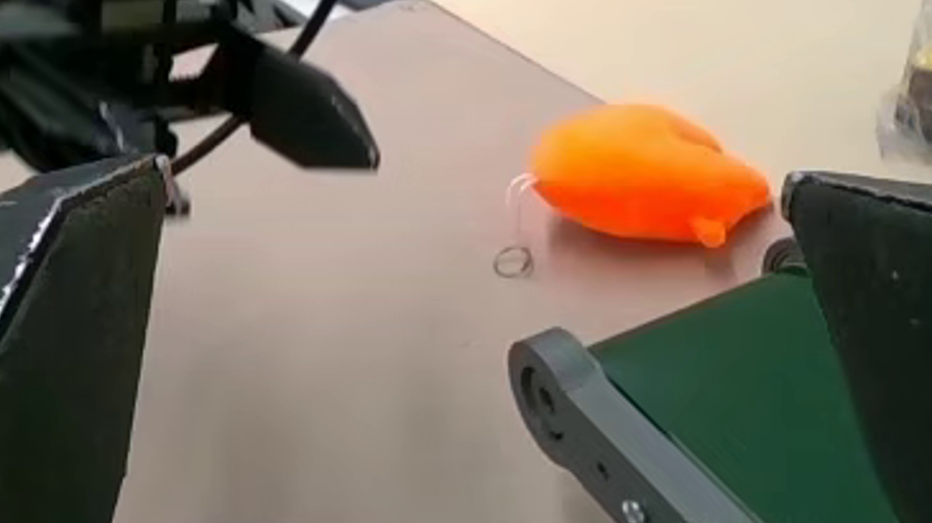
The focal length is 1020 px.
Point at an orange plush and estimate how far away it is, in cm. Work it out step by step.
Location: (631, 172)
Edge pixels: (535, 161), (766, 187)
Size in the image = sqrt((766 - 535)^2 + (187 - 161)^2) = 232 px
Real size ≈ 9.7 cm
Distance = focal length * real size / size in the image = 1020 * 9.7 / 232 = 42.6 cm
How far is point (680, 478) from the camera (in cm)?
24.5
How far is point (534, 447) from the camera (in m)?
0.334
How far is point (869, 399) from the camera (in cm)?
8.9
